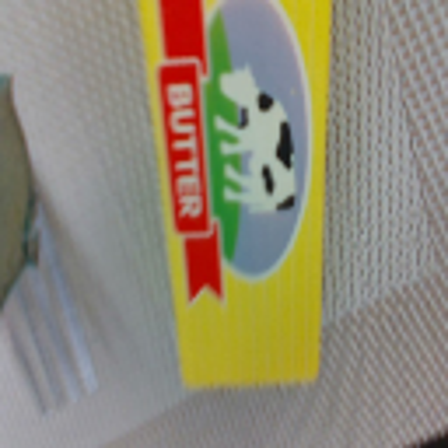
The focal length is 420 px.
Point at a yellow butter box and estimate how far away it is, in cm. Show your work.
Position in the image: (239, 89)
Edges: (162, 194), (323, 194)
Apparent size = 323 - 162 = 161 px
Real size ~ 3.0 cm
Depth = focal length * real size / apparent size = 420 * 3.0 / 161 = 7.8 cm
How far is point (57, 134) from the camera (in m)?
0.095
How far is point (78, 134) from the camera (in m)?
0.095
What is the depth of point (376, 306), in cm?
10.4
